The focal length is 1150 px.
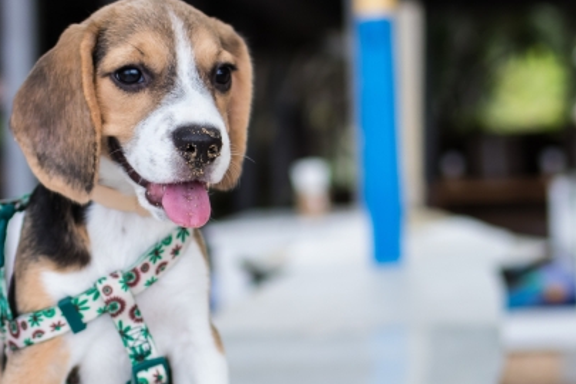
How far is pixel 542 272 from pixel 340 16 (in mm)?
11534

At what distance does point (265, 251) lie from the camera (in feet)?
21.2

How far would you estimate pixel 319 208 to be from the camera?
834 cm

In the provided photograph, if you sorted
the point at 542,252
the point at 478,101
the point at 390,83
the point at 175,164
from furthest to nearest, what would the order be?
the point at 478,101 → the point at 542,252 → the point at 390,83 → the point at 175,164

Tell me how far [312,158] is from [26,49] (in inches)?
347

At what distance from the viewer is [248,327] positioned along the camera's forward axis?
375 centimetres

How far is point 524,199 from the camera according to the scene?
13.4 metres

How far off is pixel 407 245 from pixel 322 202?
283 centimetres

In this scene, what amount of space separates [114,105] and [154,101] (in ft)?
0.20

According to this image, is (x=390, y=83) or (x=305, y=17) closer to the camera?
(x=390, y=83)

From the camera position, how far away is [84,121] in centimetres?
151

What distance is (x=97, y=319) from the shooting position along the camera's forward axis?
1545 mm

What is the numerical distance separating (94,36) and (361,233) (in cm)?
512

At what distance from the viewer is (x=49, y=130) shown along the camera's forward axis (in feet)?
4.97

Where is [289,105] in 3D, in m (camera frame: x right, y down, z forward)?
(0.01, -1.26, 17.00)

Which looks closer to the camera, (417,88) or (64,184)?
(64,184)

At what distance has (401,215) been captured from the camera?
16.8 ft

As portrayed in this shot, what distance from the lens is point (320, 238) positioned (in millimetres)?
6623

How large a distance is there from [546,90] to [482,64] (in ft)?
87.1

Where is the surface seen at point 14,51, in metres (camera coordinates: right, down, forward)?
(-2.46, -1.27, 10.28)

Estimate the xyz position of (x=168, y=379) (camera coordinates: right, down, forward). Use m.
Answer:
(-0.17, 0.27, 1.63)

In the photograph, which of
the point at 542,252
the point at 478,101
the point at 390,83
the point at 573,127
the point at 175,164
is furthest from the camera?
the point at 478,101
